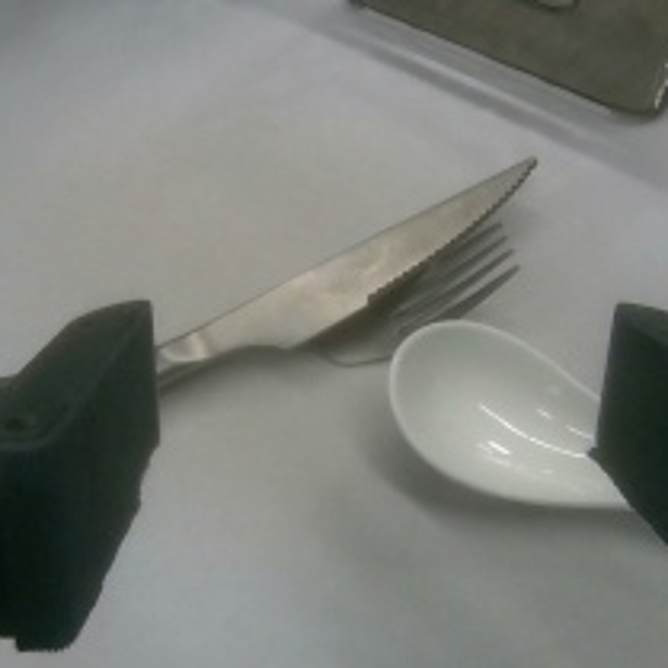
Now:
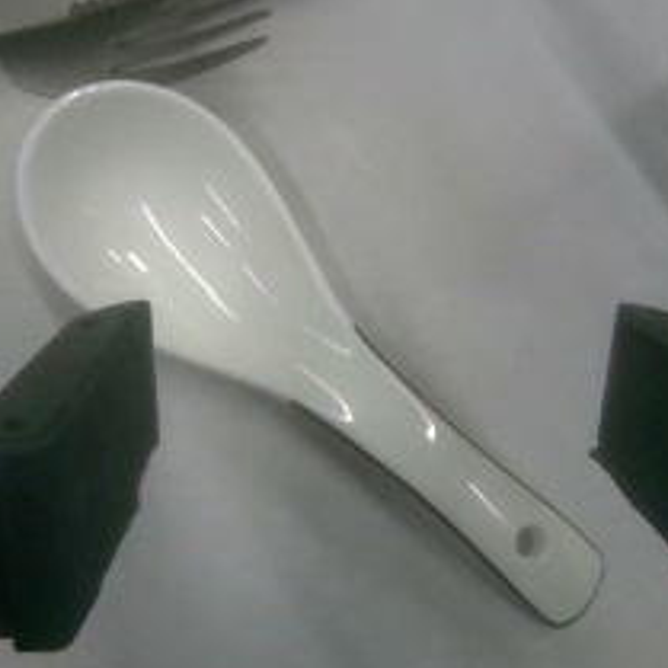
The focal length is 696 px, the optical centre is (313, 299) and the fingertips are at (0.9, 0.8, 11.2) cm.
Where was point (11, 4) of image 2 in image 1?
[325, 312]
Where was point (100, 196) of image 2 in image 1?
[448, 404]
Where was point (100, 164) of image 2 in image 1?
[440, 382]
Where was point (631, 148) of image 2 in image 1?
out of view
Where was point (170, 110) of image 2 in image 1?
[469, 333]
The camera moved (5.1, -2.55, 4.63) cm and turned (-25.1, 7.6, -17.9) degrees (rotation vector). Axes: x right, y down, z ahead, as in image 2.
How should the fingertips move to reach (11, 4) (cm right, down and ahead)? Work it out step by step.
In image 1: (325, 312)
Lens distortion: small
With the camera's turn undone = (325, 312) rotated by (25.1, -7.6, 17.9) degrees = (275, -19)
Shift in x = 275 - 11 = 264 px
Pixels from centre = 275 - 313 = -38 px
Depth = (focal length * move right - pixels from centre * move ahead) / shift = (696 * 5.1 - (-38) * 4.63) / 264 = (3549.6 - (-175.94)) / 264 = 3725.54 / 264 = 14.1 cm
Right of the camera = (x - centre x) * depth / focal length = (11 - 313) * 14.1 / 696 = -6.1 cm
Down from the camera = (y - centre y) * depth / focal length = (4 - 299) * 14.1 / 696 = -6.0 cm
Offset = (right, down, depth) - fingertips = (-6.1, -6.0, 14.1) - (0.9, 0.8, 11.2) = (-7.0, -6.8, 2.9) cm
If I closed now, would that point be between the fingertips? no
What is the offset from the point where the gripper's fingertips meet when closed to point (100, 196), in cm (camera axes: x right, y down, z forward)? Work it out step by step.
In image 1: (448, 404)
Lens distortion: small
With the camera's turn undone = (448, 404) rotated by (25.1, -7.6, 17.9) degrees = (365, 121)
Shift in x = 365 - 100 = 265 px
Pixels from centre = 365 - 313 = 52 px
Depth = (focal length * move right - pixels from centre * move ahead) / shift = (696 * 5.1 - 52 * 4.63) / 265 = (3549.6 - 240.76) / 265 = 3308.84 / 265 = 12.5 cm
Right of the camera = (x - centre x) * depth / focal length = (100 - 313) * 12.5 / 696 = -3.8 cm
Down from the camera = (y - centre y) * depth / focal length = (196 - 299) * 12.5 / 696 = -1.8 cm
Offset = (right, down, depth) - fingertips = (-3.8, -1.8, 12.5) - (0.9, 0.8, 11.2) = (-4.7, -2.6, 1.3) cm
If I closed now, would that point be between the fingertips? no
